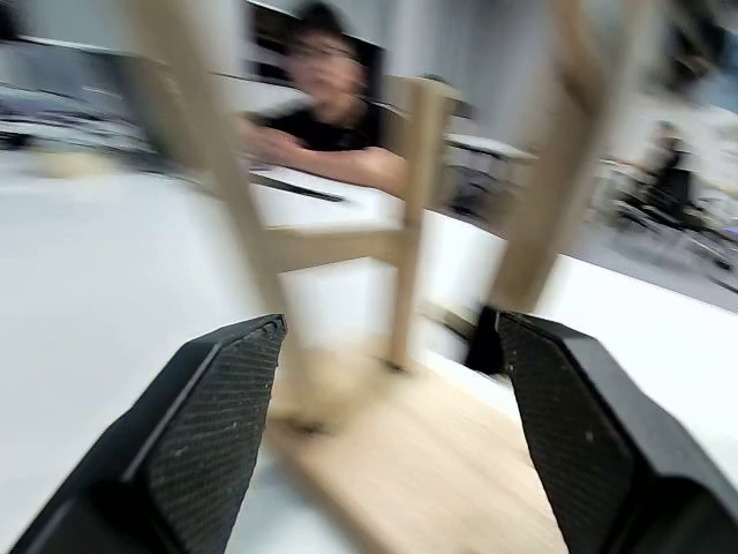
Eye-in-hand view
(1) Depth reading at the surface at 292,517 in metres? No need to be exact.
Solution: 0.19 meters.
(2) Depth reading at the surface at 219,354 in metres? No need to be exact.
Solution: 0.07 meters.
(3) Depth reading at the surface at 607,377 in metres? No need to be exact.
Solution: 0.06 meters.
